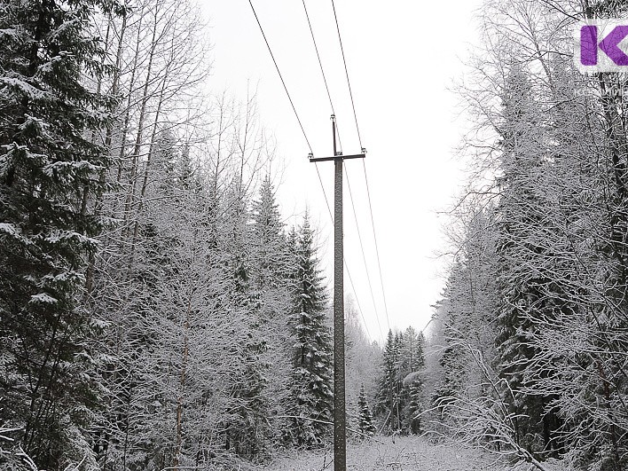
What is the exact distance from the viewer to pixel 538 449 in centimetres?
1293

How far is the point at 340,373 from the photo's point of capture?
320 inches

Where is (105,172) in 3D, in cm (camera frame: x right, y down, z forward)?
(-431, -131, 879)

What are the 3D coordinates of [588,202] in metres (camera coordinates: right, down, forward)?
(3.33, -0.40, 4.91)

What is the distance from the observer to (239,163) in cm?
1806

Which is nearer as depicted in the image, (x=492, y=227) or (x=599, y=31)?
(x=599, y=31)

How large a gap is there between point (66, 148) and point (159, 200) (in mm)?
6452

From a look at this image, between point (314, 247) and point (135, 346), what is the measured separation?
1406 centimetres

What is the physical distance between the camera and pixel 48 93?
6.50 metres

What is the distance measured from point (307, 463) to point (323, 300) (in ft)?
37.0

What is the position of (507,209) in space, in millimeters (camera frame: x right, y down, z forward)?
(3196, -423, 6720)

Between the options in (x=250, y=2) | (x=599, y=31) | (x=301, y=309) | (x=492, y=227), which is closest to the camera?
(x=599, y=31)

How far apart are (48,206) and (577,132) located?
7568 mm

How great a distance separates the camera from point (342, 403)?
26.6ft

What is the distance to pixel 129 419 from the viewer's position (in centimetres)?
1224

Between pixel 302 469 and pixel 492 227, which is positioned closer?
pixel 492 227

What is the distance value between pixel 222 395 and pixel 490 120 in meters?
11.5

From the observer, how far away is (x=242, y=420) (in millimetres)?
15276

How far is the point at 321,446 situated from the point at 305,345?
6171 millimetres

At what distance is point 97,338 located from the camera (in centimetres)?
960

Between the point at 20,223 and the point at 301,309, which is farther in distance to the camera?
the point at 301,309

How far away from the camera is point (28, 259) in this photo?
6.43m

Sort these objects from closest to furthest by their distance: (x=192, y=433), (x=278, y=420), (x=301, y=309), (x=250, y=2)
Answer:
1. (x=250, y=2)
2. (x=192, y=433)
3. (x=278, y=420)
4. (x=301, y=309)
